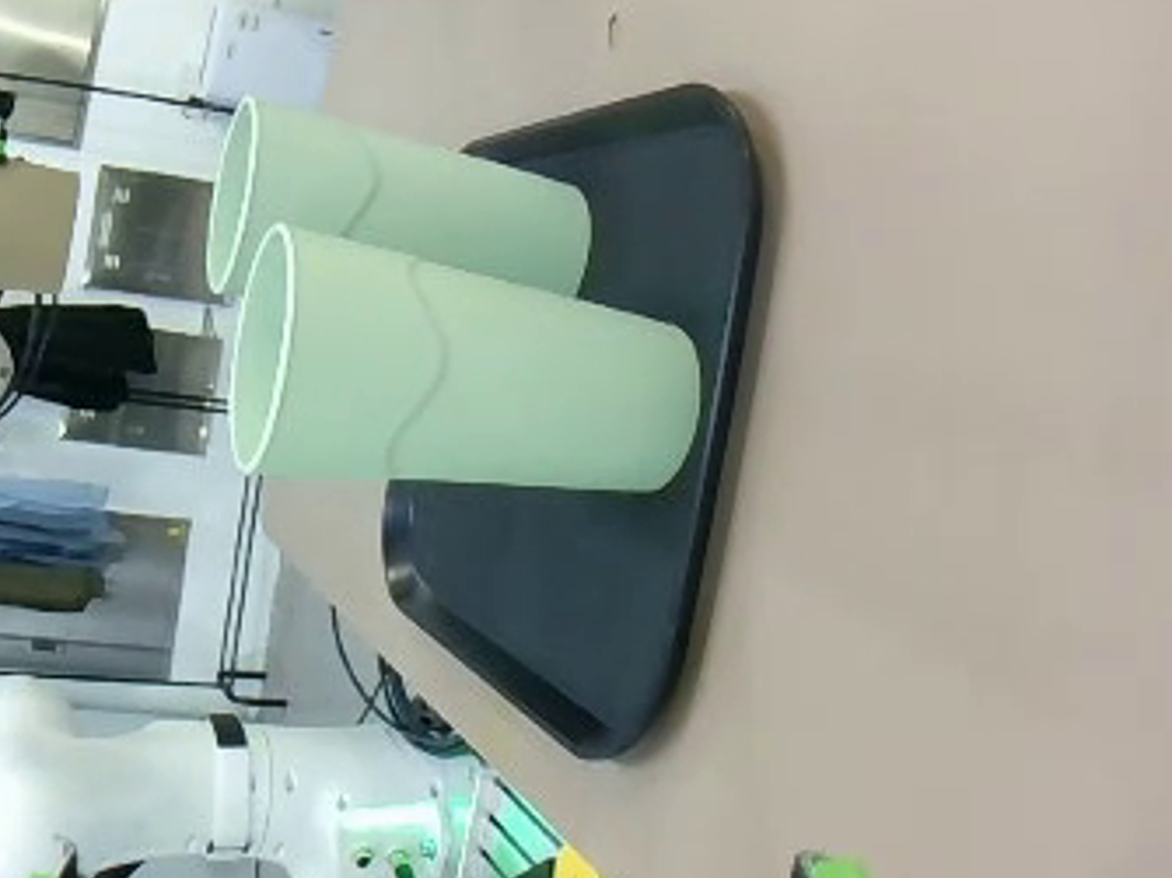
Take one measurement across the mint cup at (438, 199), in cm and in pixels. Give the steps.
True size ≈ 16.7 cm
Endpoints: (211, 199), (582, 199)
Apparent size = 582 - 211 = 371 px
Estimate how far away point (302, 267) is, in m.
0.39
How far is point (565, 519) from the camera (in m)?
0.55
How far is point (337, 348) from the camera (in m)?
0.39
